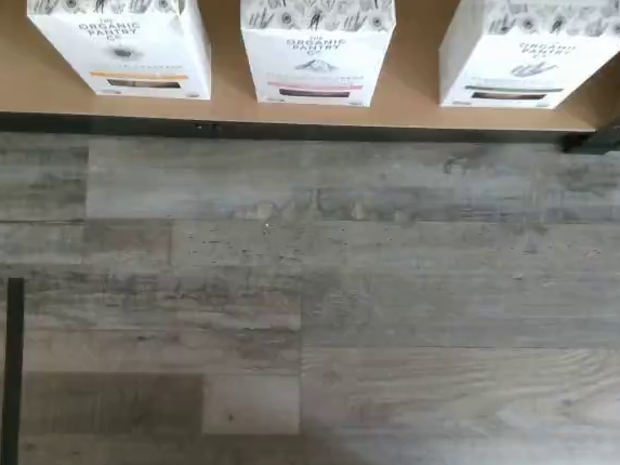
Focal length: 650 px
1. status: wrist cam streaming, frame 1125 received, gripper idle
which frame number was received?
frame 1125
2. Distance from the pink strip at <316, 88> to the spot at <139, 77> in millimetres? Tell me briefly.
That's roughly 173 mm.
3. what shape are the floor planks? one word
Rectangular
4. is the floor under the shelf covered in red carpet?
No, the floor is grey wood-look planks.
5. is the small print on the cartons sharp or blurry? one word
Blurry
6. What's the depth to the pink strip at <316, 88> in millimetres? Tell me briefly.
Roughly 643 mm.
